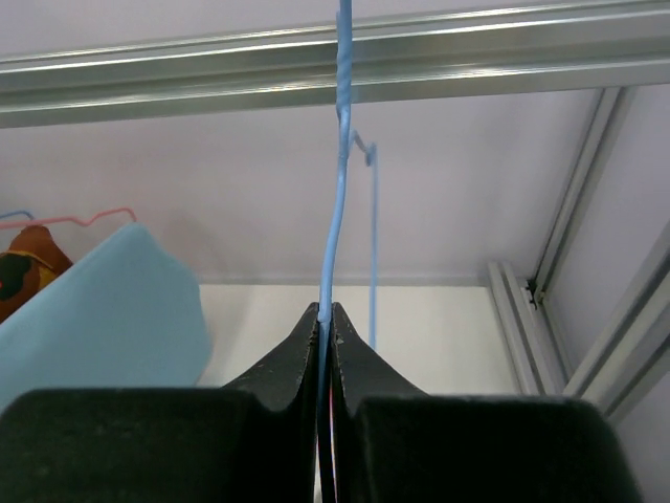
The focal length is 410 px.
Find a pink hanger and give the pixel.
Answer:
(99, 215)

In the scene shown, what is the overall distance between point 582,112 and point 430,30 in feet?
1.494

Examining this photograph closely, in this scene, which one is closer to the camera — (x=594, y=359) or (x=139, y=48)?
(x=139, y=48)

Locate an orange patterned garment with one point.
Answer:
(26, 267)

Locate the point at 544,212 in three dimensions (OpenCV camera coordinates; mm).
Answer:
(334, -68, 647)

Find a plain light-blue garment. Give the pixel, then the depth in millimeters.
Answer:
[106,304], 420 millimeters

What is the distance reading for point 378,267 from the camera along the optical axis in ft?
2.494

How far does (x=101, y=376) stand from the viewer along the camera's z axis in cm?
40.4

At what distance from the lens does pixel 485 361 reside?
622mm

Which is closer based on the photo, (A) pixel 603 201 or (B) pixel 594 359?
(B) pixel 594 359

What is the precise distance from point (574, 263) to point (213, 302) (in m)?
0.617

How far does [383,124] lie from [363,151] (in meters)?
0.047

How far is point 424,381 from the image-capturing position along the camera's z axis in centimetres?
60.6

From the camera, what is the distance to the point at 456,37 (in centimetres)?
18.3

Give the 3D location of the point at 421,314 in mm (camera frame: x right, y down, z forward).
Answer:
(147, 101, 695)

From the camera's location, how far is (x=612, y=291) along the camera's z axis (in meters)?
0.527

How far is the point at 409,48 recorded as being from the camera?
188mm

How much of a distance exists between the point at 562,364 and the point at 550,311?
0.364ft

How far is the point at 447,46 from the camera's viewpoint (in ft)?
0.611

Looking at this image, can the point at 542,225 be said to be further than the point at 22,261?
Yes

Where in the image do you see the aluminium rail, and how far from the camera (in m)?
(471,63), 0.191 m
